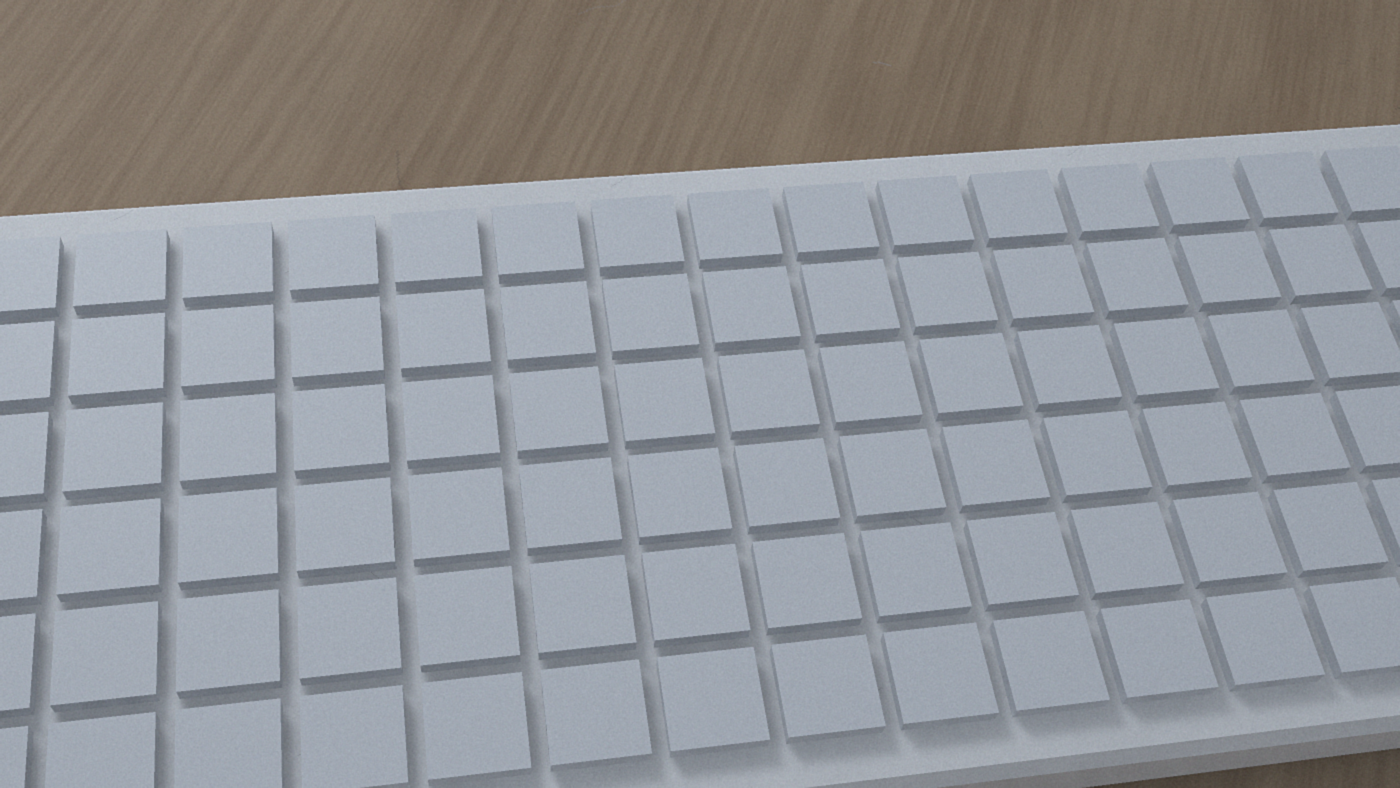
[request] Report the depth value at pixel (1243,378). (in millimeters)
[reply] About 307 millimeters.
[request] Report the depth value at the keyboard at (713,476). (in millimeters)
[reply] About 287 millimeters.
[request] Report the depth value at pixel (1217,653). (in millimeters)
[reply] About 280 millimeters.
[request] Report the depth value at pixel (1093,247). (in millimeters)
[reply] About 321 millimeters.
[request] Report the depth value at pixel (799,86). (in millimeters)
[reply] About 360 millimeters.
[request] Report the depth value at pixel (1272,429). (in millimeters)
[reply] About 301 millimeters.
[request] Determine the distance from pixel (1272,429) to the keyboard at (713,476). (in millimeters)
[reply] About 104 millimeters.
